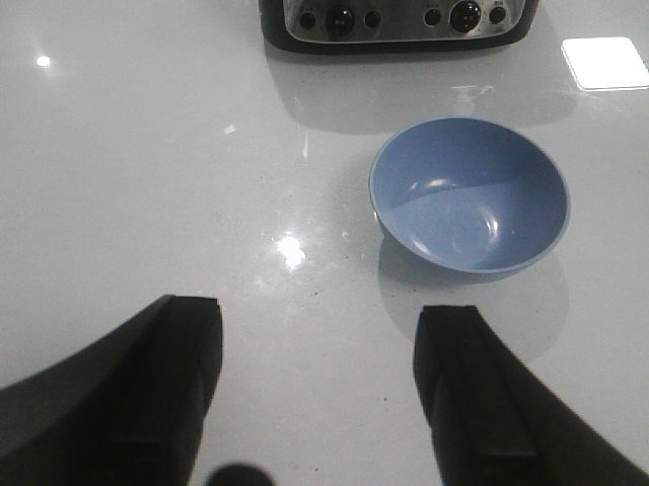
What's the depth to the point at (43, 55)?
(a) 17.3 centimetres
(b) 30.0 centimetres
(c) 51.8 centimetres
=> (c)
Check whether the point at (283, 458) lies at a greater depth than the point at (191, 64).
(a) No
(b) Yes
=> (a)
What's the distance to the point at (106, 337) from the camera position?
(a) 26.3 centimetres
(b) 9.3 centimetres
(c) 15.6 centimetres
(d) 44.3 centimetres
=> (b)
